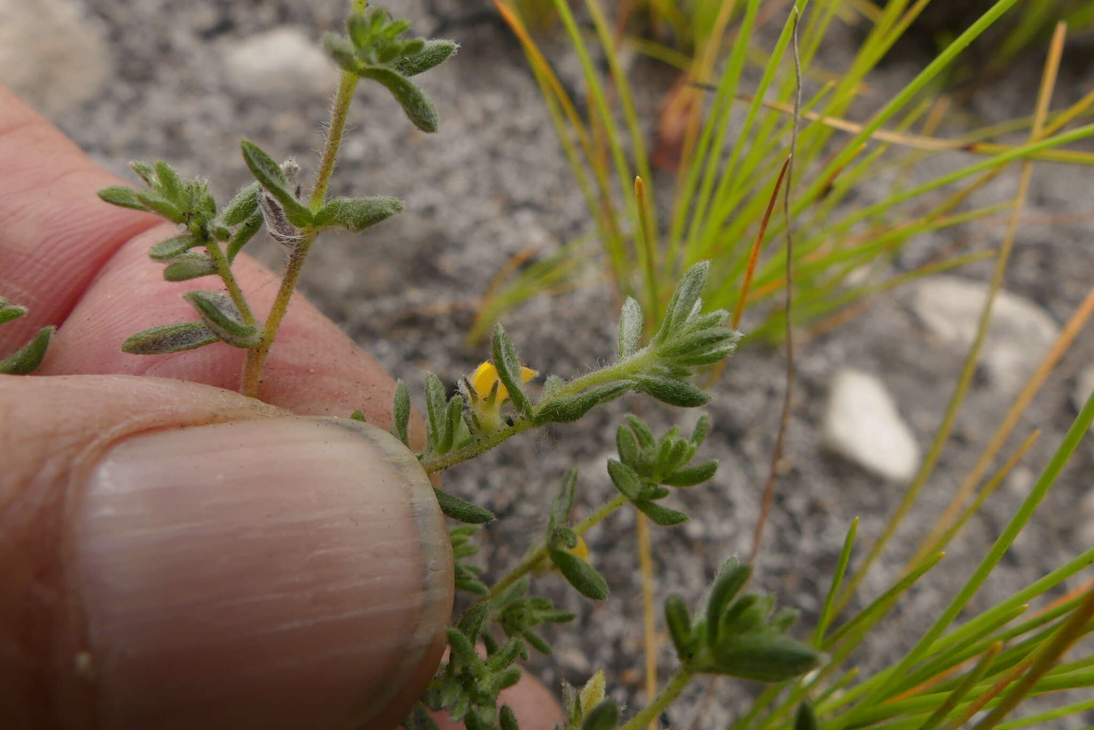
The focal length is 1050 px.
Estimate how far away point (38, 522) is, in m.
0.05
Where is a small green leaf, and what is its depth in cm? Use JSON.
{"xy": [766, 657], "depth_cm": 4.7}
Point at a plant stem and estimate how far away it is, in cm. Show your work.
Location: (305, 237)
Endpoints: (251, 397), (356, 76)
Size in pixels = √((356 - 251)² + (397 - 76)²) = 338 px
Physical size ≈ 1.7 cm
Distance from the camera = focal length · physical size / size in pixels = 1050 · 1.7 / 338 = 5.3 cm
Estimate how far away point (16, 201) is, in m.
0.07
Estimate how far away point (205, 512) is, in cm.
4.9
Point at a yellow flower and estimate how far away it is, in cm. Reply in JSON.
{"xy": [491, 377], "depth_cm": 5.9}
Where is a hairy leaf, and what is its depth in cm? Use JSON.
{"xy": [169, 339], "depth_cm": 5.5}
